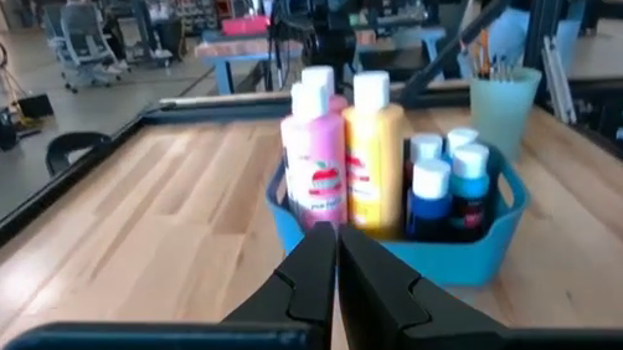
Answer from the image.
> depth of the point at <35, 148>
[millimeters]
Approximately 3057mm
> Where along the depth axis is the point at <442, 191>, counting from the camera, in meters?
Approximately 0.325m
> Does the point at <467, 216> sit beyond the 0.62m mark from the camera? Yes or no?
No
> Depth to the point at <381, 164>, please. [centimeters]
Approximately 32.9cm
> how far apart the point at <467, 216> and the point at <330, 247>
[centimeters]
Approximately 27.6cm
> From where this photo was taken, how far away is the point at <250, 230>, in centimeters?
Approximately 40.1cm
